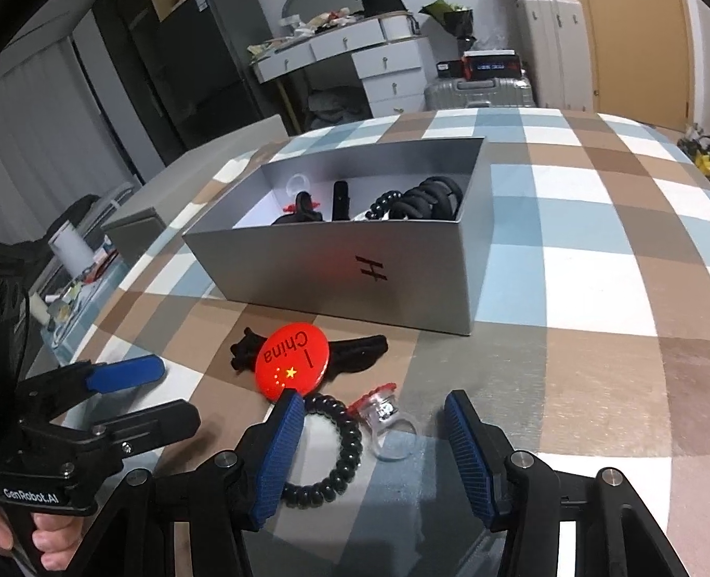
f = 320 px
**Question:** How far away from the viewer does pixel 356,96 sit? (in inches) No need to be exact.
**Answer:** 68

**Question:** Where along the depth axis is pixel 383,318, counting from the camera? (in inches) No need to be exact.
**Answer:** 6

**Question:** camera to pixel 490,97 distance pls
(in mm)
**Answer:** 1079

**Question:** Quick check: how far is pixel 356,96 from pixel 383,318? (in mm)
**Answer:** 1975

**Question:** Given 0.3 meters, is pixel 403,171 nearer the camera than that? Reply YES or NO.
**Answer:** YES

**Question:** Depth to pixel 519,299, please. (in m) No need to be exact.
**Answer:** 0.15

